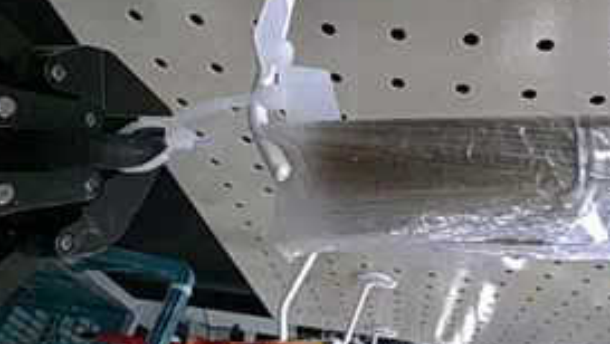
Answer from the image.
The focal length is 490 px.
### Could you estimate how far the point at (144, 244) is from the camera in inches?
24.0 inches.

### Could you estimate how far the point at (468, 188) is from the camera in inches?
3.5 inches.

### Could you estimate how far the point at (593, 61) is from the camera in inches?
6.9 inches.

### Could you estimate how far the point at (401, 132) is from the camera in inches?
3.7 inches.

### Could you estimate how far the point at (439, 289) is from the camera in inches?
17.6 inches.

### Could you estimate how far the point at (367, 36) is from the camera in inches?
7.7 inches.

